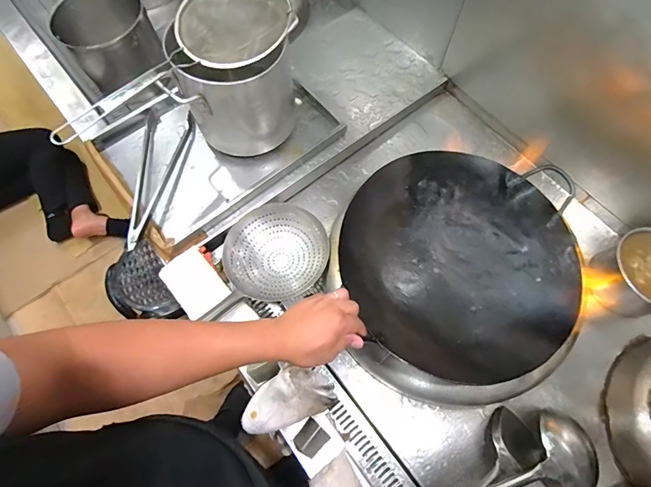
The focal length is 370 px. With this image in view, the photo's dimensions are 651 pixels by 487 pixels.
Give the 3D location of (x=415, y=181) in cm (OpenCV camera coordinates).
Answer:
(19.0, -13.2, 77.8)

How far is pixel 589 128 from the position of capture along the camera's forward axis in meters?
0.948

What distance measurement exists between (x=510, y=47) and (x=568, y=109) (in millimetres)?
222

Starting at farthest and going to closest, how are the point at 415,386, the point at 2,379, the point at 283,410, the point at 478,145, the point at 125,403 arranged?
the point at 478,145, the point at 415,386, the point at 283,410, the point at 125,403, the point at 2,379

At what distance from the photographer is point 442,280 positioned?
757 millimetres

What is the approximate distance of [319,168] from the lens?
0.941 metres

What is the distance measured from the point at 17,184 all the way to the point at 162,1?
3.619 ft

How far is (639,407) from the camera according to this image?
699 millimetres

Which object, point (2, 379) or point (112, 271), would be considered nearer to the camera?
point (2, 379)

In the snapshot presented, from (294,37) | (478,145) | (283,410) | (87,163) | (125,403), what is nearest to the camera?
(125,403)

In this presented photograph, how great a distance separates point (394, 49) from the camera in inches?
42.05

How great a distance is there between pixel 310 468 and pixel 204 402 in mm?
849

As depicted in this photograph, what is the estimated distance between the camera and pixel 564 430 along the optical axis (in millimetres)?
687

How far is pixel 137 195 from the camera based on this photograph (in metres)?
0.840

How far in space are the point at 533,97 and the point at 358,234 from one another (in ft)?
2.231

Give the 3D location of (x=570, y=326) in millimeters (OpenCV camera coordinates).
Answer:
(414, 141, 622)

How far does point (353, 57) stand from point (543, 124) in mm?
559

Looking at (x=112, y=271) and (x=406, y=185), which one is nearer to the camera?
(x=406, y=185)

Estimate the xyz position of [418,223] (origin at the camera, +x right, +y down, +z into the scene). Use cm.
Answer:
(19.8, -4.4, 78.4)

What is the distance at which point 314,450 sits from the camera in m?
0.659

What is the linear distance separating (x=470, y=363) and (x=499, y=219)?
1.030 feet

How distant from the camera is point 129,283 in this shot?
117.5 cm

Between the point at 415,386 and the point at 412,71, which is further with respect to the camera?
the point at 412,71
